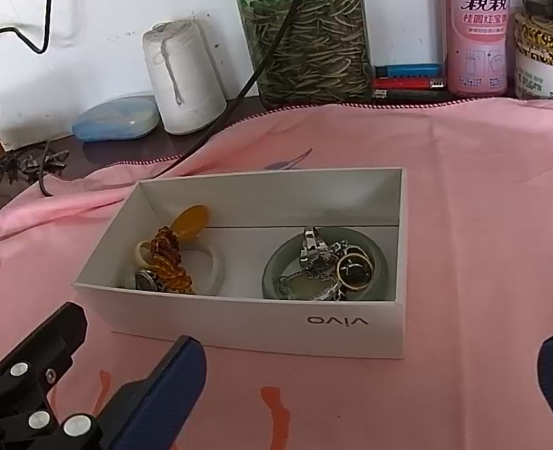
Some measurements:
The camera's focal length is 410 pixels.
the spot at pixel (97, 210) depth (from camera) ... 0.355 m
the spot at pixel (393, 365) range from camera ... 0.182 m
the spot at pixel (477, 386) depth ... 0.159 m
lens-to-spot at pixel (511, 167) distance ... 0.256 m
